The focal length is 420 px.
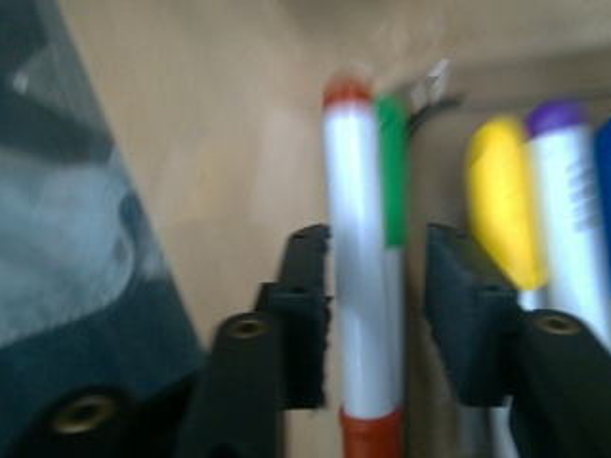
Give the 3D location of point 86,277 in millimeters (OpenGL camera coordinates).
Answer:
(-98, -22, -196)

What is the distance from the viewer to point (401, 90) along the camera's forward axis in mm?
141

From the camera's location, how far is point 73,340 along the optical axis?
199 millimetres

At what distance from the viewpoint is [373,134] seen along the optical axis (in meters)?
0.116

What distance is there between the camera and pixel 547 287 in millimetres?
104

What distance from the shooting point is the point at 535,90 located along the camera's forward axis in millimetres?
124

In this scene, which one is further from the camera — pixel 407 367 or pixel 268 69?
pixel 268 69

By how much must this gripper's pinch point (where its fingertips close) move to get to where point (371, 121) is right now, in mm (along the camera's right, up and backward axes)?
(0, 37, -5)

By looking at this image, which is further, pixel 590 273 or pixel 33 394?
pixel 33 394

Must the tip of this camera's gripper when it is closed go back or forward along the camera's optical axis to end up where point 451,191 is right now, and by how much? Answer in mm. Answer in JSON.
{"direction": "forward", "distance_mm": 22}

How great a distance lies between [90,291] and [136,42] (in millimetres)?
112

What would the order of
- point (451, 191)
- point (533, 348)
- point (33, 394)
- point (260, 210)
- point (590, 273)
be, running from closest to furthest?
point (533, 348) < point (590, 273) < point (451, 191) < point (260, 210) < point (33, 394)

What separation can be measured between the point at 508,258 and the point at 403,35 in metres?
0.085

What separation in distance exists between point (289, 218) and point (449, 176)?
0.194ft

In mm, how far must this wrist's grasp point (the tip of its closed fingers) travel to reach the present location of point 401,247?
18

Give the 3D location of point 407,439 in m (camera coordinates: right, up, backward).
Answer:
(0.034, -0.070, -0.135)

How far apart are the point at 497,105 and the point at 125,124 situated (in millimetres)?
151

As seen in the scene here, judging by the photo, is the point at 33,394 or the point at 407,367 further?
the point at 33,394

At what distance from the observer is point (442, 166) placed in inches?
5.28

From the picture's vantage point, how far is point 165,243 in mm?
178

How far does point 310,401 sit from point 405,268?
71 millimetres

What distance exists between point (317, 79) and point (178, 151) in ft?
0.215

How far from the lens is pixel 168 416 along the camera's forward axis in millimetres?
63

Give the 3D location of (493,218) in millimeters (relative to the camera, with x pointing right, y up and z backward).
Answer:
(51, 3, -109)

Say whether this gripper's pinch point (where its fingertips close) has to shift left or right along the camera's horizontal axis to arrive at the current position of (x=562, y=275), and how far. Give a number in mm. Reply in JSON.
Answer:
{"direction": "right", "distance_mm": 48}

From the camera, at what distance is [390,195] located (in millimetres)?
123

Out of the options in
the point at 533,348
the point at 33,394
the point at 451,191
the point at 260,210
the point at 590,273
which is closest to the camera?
the point at 533,348
